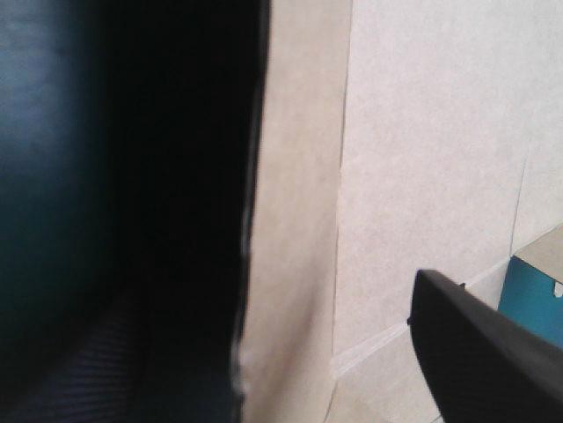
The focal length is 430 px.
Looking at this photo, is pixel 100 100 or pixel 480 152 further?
pixel 480 152

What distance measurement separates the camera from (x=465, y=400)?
0.298 feet

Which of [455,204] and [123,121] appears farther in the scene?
[455,204]

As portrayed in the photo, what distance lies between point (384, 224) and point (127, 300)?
0.14 meters

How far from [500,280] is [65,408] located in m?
0.34

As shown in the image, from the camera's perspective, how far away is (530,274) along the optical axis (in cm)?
32.6

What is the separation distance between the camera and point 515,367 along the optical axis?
0.07m

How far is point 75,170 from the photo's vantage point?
10.6 cm

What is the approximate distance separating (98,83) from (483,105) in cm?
20.8

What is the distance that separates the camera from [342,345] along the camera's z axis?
0.22 meters

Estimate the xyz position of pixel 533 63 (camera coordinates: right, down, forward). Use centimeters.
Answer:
(15.5, -7.7, 26.8)

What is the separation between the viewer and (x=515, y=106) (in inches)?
10.51

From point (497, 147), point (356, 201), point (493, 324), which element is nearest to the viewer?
point (493, 324)

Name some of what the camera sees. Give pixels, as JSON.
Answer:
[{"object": "wall panel", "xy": [299, 220]}]

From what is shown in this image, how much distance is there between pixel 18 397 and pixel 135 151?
6.3 centimetres

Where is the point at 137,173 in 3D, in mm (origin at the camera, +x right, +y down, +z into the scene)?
(-37, -4, 113)

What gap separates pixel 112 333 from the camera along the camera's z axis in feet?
0.31

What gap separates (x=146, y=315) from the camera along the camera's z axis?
0.377 feet
